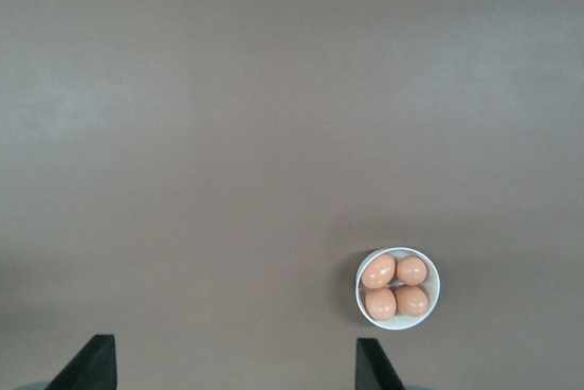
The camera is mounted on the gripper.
If I'm setting the orange-brown egg near column 380, row 301 down, will it need less room than the white bowl near column 401, row 321?
Yes.

Would a gripper entering from the left border of the photo reach the white bowl near column 401, row 321 sooner than one entering from the right border?
No.

If you wanted to hide one of these under the other, which would go on top, the orange-brown egg near column 380, row 301 or the white bowl near column 401, row 321?
The white bowl.

Starting at the middle of the photo, does the path to the orange-brown egg near column 380, row 301 head away from or towards the left border?
Away from.

